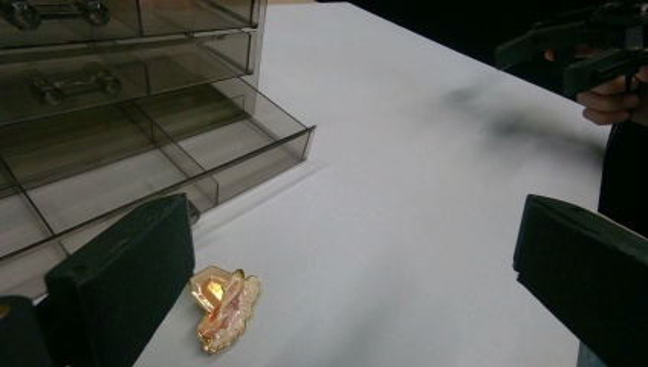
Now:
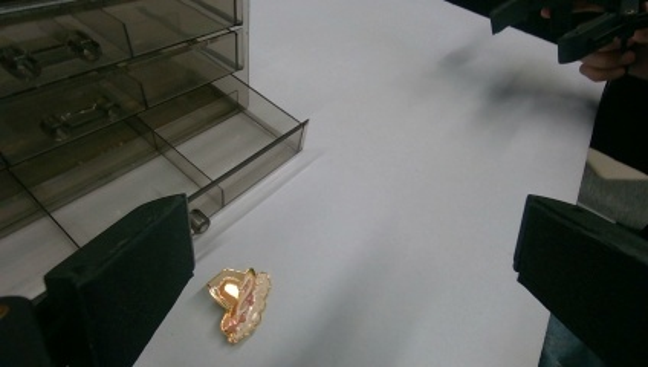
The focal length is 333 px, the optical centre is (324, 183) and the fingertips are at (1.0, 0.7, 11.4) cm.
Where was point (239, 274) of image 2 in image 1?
[225, 273]
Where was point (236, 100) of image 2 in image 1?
[241, 106]
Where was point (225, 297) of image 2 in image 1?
[207, 297]
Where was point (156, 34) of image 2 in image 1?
[168, 15]
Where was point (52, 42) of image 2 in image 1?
[58, 2]
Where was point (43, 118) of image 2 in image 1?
[34, 80]
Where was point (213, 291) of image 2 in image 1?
[194, 289]
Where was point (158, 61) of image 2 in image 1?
[167, 47]
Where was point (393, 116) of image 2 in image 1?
[399, 139]
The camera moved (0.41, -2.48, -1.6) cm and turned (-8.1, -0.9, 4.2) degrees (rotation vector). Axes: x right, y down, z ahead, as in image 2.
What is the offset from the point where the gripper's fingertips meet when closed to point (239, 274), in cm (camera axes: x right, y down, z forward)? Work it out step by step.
Match in image 1: (225, 273)
Lens distortion: small
With the camera's turn undone = (225, 273) rotated by (8.1, 0.9, -4.2) degrees = (238, 230)
Disparity in y = 230 - 274 = -44 px
Pixels from centre = 230 - 183 = 47 px
Depth = (focal length · move down - pixels from centre · move ahead) / disparity = (333 · (-2.48) - 47 · (-1.6)) / (-44) = (-825.84 - (-75.2)) / (-44) = -750.64 / (-44) = 17.1 cm
Right of the camera = (x - centre x) · depth / focal length = (239 - 324) · 17.1 / 333 = -4.4 cm
Down from the camera = (y - centre y) · depth / focal length = (274 - 183) · 17.1 / 333 = 4.7 cm
Offset = (right, down, depth) - fingertips = (-4.4, 4.7, 17.1) - (1.0, 0.7, 11.4) = (-5.4, 4.0, 5.7) cm
Between the fingers? no
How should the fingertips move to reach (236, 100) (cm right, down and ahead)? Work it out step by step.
Match in image 1: (241, 106)
Lens distortion: small
With the camera's turn undone = (241, 106) rotated by (8.1, 0.9, -4.2) degrees = (236, 61)
Disparity in y = 61 - 100 = -39 px
Pixels from centre = 61 - 183 = -122 px
Depth = (focal length · move down - pixels from centre · move ahead) / disparity = (333 · (-2.48) - (-122) · (-1.6)) / (-39) = (-825.84 - 195.2) / (-39) = -1021.04 / (-39) = 26.2 cm
Right of the camera = (x - centre x) · depth / focal length = (236 - 324) · 26.2 / 333 = -6.9 cm
Down from the camera = (y - centre y) · depth / focal length = (100 - 183) · 26.2 / 333 = -6.5 cm
Offset = (right, down, depth) - fingertips = (-6.9, -6.5, 26.2) - (1.0, 0.7, 11.4) = (-7.9, -7.2, 14.8) cm
Between the fingers? no
